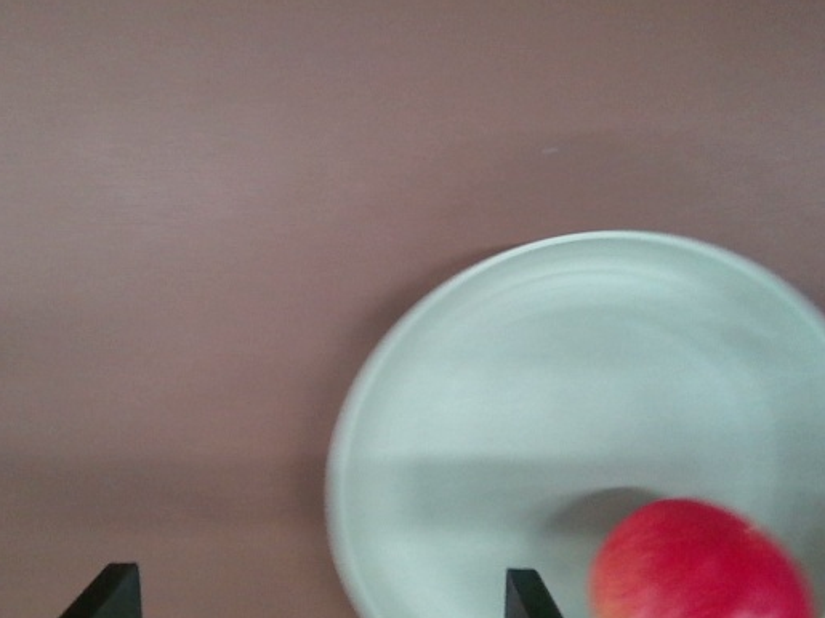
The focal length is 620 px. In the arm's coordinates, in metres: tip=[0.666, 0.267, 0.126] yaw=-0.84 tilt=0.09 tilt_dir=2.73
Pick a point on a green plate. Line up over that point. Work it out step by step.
Green plate: pixel (526, 385)
Where the gripper would land: (364, 445)
Offset right in the picture ≈ 0.072 m
Offset up in the picture ≈ 0.028 m
Picture right, in the arm's axes = (cos(yaw), sin(yaw)) = (cos(-0.84), sin(-0.84)) = (0.667, -0.745)
Picture up, in the arm's axes = (-sin(yaw), cos(yaw)) = (0.745, 0.667)
Move = offset right * picture right + offset up * picture up = 0.072 * (0.667, -0.745) + 0.028 * (0.745, 0.667) = (0.069, -0.035) m
New position = tip + move = (0.666, 0.267) + (0.069, -0.035) = (0.735, 0.232) m
Length of the move = sqrt(0.069^2 + (-0.035)^2) = 0.077 m
Lined up before the move (within 0.02 m)? 0.077 >= 0.02, so no
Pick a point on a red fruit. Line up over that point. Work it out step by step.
Red fruit: pixel (702, 597)
Where the gripper would land: (364, 445)
Offset right in the picture ≈ 0.127 m
Offset up in the picture ≈ -0.038 m
Picture right, in the arm's axes = (cos(yaw), sin(yaw)) = (cos(-0.84), sin(-0.84)) = (0.667, -0.745)
Picture up, in the arm's axes = (-sin(yaw), cos(yaw)) = (0.745, 0.667)
Move = offset right * picture right + offset up * picture up = 0.127 * (0.667, -0.745) + (-0.038) * (0.745, 0.667) = (0.056, -0.120) m
New position = tip + move = (0.666, 0.267) + (0.056, -0.120) = (0.722, 0.147) m
Length of the move = sqrt(0.056^2 + (-0.120)^2) = 0.132 m
Lined up before the move (within 0.02 m)? 0.132 >= 0.02, so no
